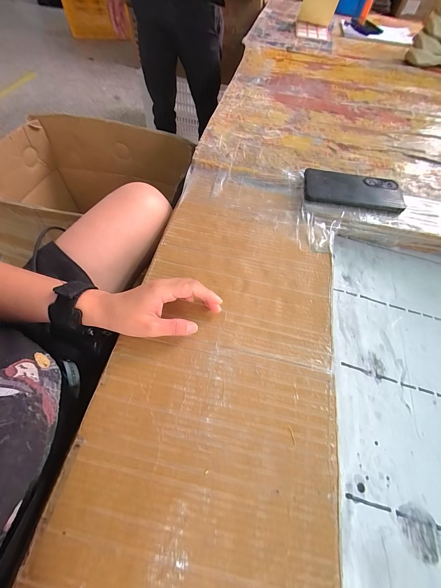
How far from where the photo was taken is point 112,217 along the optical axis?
1.289ft

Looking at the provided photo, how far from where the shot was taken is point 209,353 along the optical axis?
11.57 inches

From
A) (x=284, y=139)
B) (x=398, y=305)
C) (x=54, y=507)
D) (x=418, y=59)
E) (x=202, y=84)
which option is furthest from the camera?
(x=202, y=84)

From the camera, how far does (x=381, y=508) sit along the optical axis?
0.26 metres

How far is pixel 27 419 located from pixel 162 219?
33.4 centimetres

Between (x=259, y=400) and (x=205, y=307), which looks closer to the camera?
(x=259, y=400)

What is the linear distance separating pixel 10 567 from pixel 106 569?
0.284 feet

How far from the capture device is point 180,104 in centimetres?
155.9

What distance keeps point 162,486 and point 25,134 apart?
3.912ft

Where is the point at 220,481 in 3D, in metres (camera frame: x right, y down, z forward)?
(0.000, 0.177, 0.233)

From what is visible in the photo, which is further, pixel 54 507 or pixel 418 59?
pixel 418 59

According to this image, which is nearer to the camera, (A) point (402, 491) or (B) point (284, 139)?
(A) point (402, 491)

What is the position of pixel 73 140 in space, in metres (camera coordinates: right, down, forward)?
(-0.602, -0.628, 1.011)

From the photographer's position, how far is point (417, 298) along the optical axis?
40.4 centimetres

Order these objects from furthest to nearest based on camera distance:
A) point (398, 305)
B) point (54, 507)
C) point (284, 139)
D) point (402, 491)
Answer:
point (284, 139) > point (398, 305) > point (402, 491) > point (54, 507)

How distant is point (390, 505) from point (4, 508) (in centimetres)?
34.4

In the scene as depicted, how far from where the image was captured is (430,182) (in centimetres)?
49.1

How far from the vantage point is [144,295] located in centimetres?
26.5

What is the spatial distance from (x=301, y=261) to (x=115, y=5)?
1246 millimetres

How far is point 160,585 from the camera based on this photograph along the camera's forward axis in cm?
19.6

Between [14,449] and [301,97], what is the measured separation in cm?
85.5

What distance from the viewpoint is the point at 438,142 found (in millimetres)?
573

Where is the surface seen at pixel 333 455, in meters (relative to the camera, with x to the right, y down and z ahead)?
(0.114, 0.163, 0.249)
